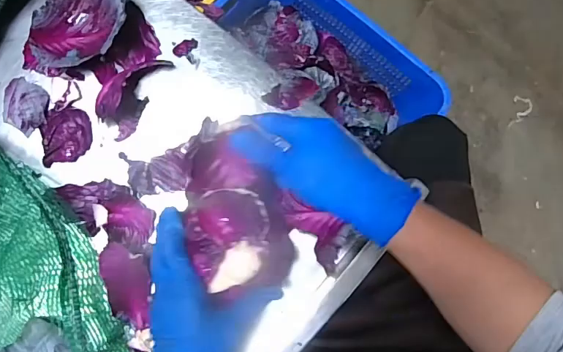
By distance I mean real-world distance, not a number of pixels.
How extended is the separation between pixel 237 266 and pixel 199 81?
230 millimetres

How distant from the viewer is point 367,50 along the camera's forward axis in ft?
3.961

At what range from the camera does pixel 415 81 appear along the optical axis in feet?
3.779

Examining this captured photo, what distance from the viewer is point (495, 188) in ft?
4.822

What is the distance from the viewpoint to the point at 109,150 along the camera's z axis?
0.481 metres

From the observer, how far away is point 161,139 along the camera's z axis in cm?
48.6

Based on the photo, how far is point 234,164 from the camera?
1.315ft

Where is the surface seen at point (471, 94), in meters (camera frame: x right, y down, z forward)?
(0.676, -0.290, 1.492)

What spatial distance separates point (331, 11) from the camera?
114.2 centimetres

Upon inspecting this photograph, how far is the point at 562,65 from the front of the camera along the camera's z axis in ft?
5.280

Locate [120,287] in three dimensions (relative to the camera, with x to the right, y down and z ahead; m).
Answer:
(-0.167, 0.116, 0.438)

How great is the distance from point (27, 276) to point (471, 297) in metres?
0.439

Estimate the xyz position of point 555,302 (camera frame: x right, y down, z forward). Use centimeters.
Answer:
(20.0, 9.1, 27.5)

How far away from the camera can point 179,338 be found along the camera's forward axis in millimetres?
334
